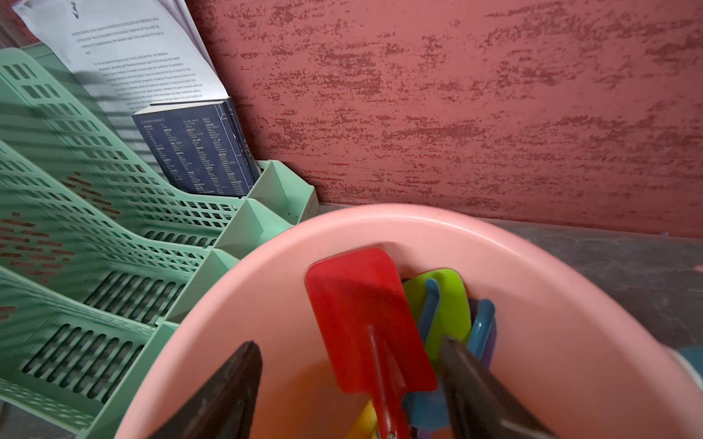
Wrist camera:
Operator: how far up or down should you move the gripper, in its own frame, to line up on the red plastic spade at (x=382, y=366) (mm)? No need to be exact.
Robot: down 59 mm
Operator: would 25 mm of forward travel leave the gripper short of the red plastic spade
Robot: yep
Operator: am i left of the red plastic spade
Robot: yep
